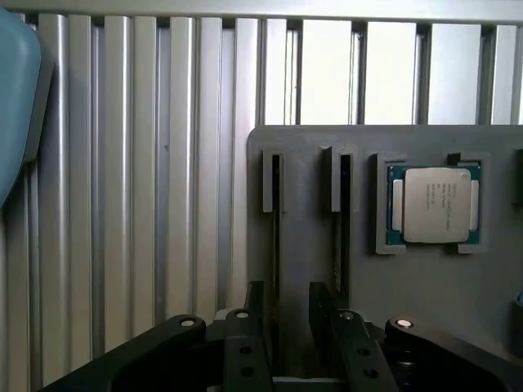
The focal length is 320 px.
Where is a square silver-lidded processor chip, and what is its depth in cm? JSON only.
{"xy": [434, 204], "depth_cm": 17.9}
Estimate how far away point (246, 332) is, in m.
0.096
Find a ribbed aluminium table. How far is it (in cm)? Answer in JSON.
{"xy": [123, 204], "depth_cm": 20.2}
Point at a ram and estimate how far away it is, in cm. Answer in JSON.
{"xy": [274, 246], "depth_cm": 18.9}
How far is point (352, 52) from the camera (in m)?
0.200
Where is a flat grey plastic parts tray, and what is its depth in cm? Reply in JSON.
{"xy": [304, 237], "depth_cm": 19.5}
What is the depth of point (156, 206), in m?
0.204
